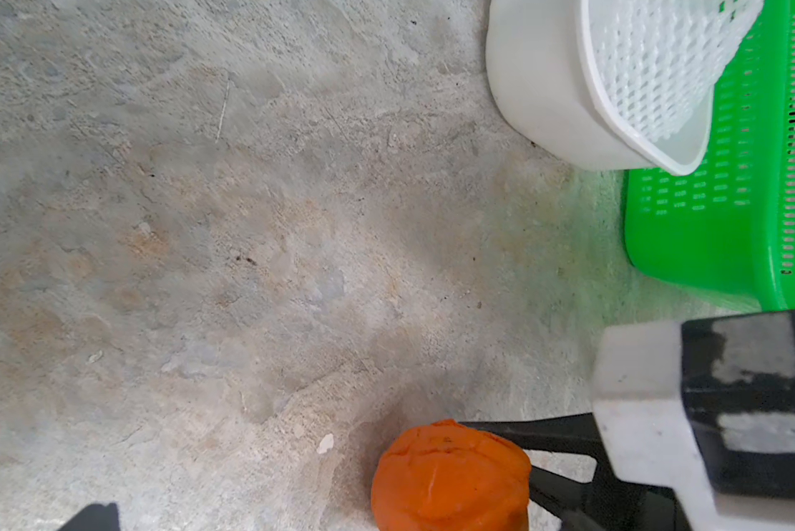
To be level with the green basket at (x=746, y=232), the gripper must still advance 19.7 centimetres.
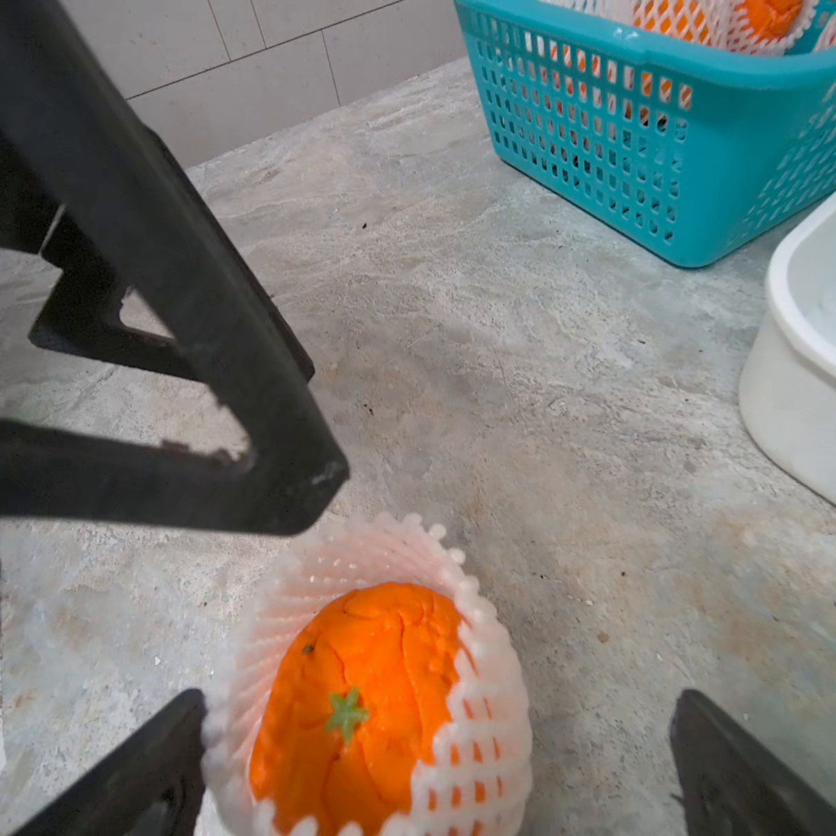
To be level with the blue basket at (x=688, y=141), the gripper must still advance 18.4 centimetres.
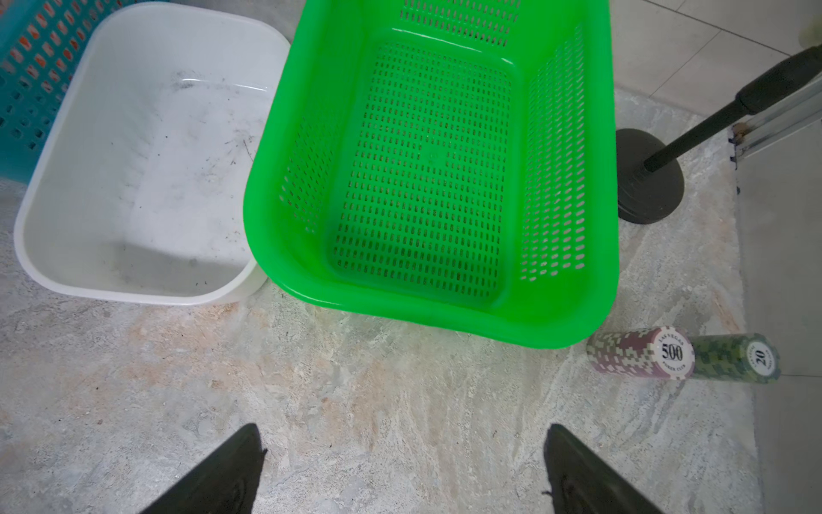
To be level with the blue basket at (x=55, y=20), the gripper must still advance 24.9 centimetres.
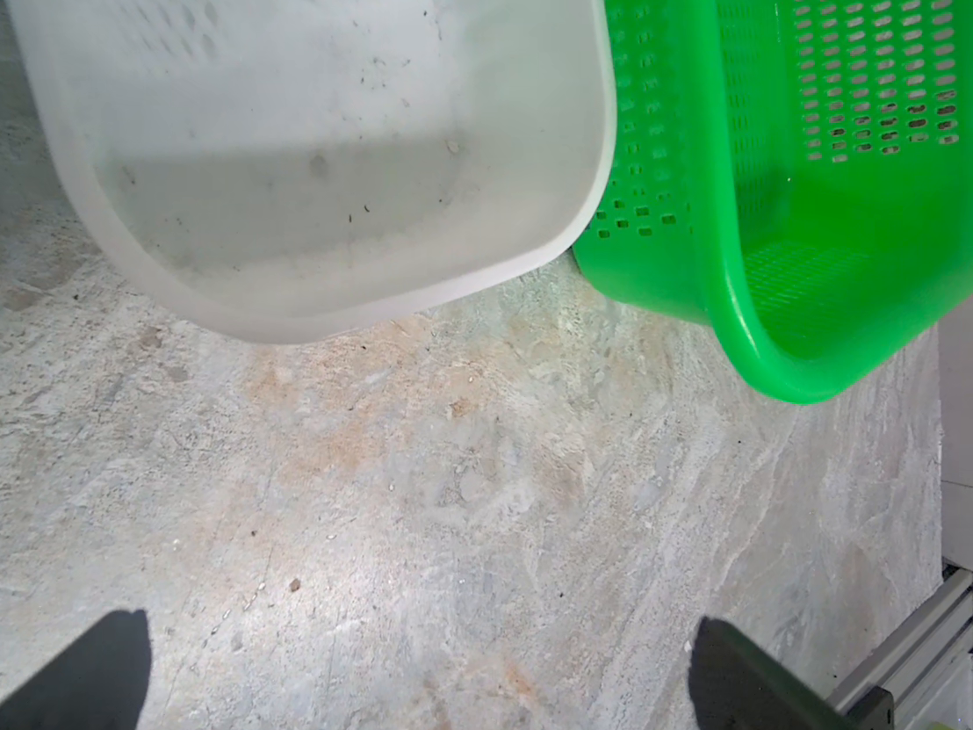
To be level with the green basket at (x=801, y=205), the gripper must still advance 28.7 centimetres.
